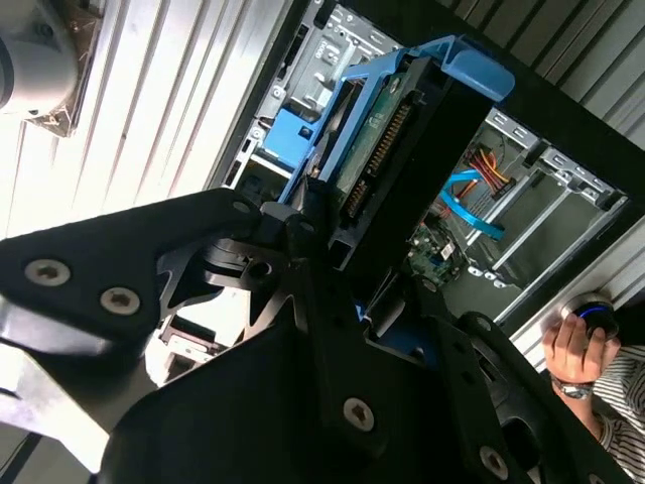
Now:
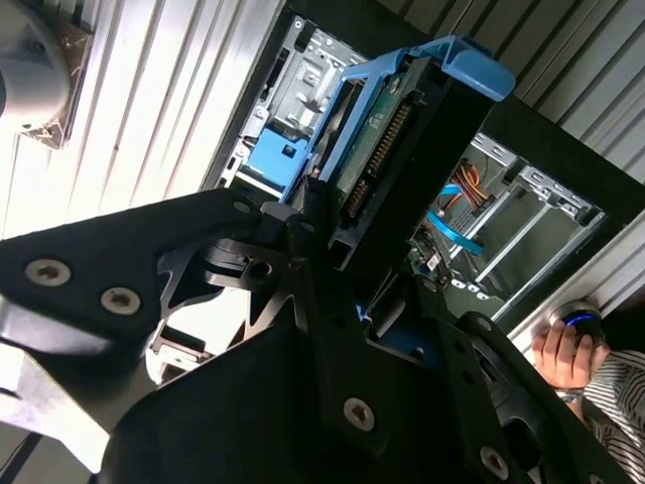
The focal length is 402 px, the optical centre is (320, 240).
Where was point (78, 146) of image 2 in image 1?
[85, 134]
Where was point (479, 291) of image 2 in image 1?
[495, 279]
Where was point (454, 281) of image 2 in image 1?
[470, 269]
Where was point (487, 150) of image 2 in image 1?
[508, 132]
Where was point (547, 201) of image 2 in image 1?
[568, 185]
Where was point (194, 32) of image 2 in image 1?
[204, 18]
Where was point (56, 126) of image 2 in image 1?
[64, 113]
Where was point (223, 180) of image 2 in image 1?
[237, 164]
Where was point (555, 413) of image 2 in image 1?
on the gripper
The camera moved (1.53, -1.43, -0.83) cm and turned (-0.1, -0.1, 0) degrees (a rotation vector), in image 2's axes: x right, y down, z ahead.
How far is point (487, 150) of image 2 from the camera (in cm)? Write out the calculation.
Same point in image 1: (508, 132)
Lens distortion: small
With the camera's turn undone = (508, 132) rotated by (0.1, 0.1, 0) degrees = (509, 131)
Parallax in x = 509 - 487 = 22 px
Pixels from centre = 509 - 320 = 189 px
Depth = (focal length * move right - pixels from centre * move ahead) / parallax = (402 * 1.53 - 189 * (-0.83)) / 22 = (615.06 - (-156.87)) / 22 = 771.93 / 22 = 35.1 cm
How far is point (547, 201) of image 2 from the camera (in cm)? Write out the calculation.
Same point in image 1: (568, 185)
Lens distortion: small
With the camera's turn undone = (568, 185) rotated by (0.1, 0.1, 0) degrees = (569, 184)
Parallax in x = 569 - 547 = 22 px
Pixels from centre = 569 - 320 = 249 px
Depth = (focal length * move right - pixels from centre * move ahead) / parallax = (402 * 1.53 - 249 * (-0.83)) / 22 = (615.06 - (-206.67)) / 22 = 821.73 / 22 = 37.4 cm
